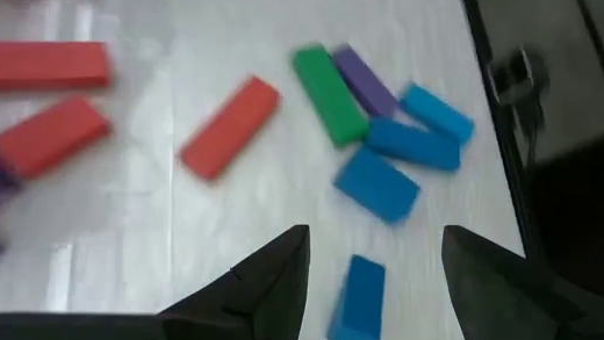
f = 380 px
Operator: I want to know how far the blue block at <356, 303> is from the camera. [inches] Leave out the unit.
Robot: 10
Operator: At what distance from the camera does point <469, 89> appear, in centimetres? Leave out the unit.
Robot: 38
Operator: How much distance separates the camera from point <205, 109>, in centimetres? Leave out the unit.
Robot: 30
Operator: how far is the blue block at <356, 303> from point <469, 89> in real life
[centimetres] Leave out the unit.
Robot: 26
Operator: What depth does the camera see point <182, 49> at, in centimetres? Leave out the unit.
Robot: 31
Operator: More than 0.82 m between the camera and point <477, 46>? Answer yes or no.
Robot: no
